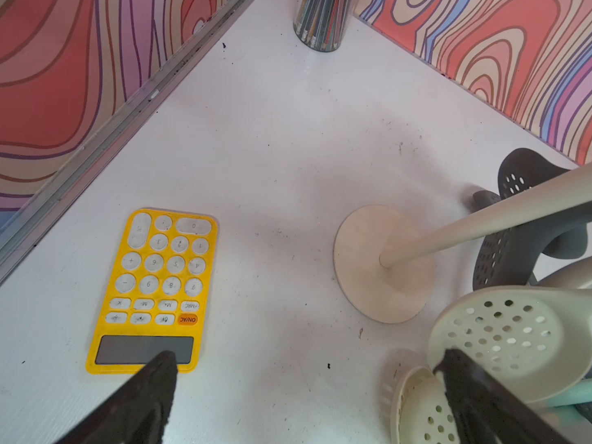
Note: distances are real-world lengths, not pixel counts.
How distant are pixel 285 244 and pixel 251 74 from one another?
0.759ft

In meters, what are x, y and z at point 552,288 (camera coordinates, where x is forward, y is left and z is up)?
(0.165, -0.161, -0.039)

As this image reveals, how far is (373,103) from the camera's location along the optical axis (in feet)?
1.40

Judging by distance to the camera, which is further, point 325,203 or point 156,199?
point 325,203

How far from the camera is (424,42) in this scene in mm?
501

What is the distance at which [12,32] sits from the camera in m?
0.22

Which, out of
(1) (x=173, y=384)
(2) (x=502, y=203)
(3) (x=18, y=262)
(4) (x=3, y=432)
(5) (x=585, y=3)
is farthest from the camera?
(5) (x=585, y=3)

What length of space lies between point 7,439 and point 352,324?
29.5 cm

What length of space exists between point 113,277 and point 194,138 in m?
0.16

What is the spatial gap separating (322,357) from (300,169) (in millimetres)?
209

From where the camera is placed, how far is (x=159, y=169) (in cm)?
30.9

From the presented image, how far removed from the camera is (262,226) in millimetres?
319

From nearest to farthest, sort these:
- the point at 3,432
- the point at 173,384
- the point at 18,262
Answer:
the point at 173,384
the point at 3,432
the point at 18,262

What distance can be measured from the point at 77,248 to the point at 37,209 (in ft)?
0.27

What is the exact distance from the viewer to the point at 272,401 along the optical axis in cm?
26.9

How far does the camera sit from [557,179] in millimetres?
158

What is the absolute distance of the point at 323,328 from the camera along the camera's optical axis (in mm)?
302

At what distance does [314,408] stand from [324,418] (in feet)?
0.04

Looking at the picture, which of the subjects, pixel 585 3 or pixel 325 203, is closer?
pixel 325 203

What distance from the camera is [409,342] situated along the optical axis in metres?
0.32

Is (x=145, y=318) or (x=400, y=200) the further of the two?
(x=400, y=200)

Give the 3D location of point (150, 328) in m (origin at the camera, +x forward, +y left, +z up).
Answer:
(0.252, 0.128, -0.088)

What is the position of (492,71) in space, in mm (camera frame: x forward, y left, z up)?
(492, -374, 268)
